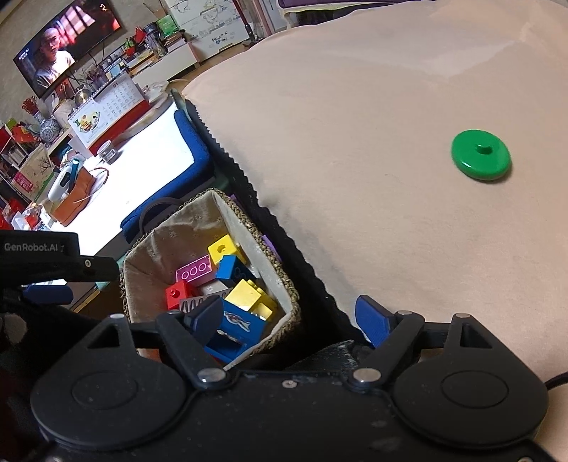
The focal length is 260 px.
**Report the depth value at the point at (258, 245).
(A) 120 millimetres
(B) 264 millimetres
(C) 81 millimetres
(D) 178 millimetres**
B

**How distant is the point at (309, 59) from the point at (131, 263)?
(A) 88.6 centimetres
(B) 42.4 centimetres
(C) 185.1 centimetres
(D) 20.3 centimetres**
B

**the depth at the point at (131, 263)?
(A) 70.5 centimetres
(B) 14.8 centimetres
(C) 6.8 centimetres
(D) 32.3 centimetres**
D

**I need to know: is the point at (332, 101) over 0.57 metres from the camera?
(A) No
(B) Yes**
A

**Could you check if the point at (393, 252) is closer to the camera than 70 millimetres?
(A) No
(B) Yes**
A

